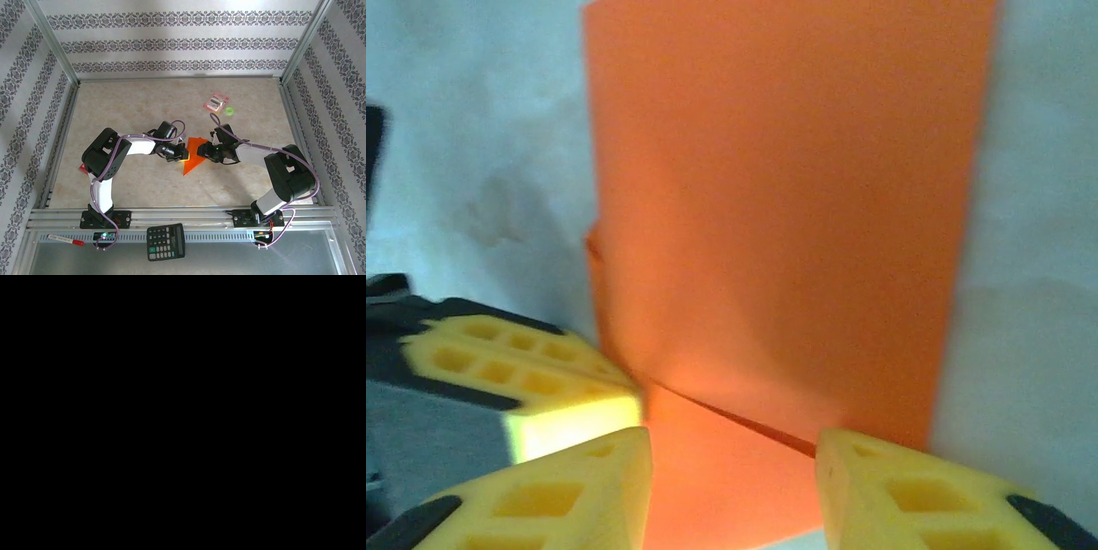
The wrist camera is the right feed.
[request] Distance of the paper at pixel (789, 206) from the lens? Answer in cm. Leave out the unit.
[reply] 9.5
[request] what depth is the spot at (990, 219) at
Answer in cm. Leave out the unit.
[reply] 7.2
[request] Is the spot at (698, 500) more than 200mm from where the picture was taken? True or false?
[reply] false
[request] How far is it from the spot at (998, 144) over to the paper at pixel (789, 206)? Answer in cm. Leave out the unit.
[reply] 3.9
